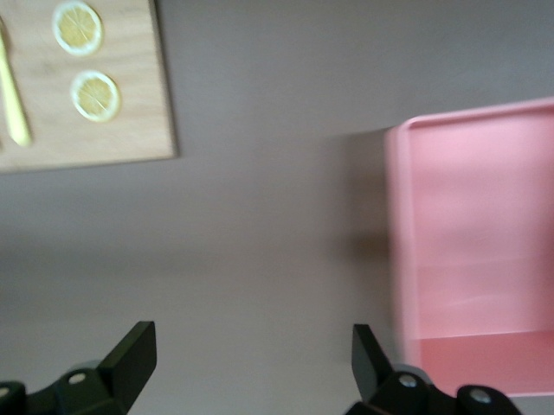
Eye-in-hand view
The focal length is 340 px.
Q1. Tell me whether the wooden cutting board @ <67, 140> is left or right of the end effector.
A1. left

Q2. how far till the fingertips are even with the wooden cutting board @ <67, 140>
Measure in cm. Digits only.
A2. 28.8

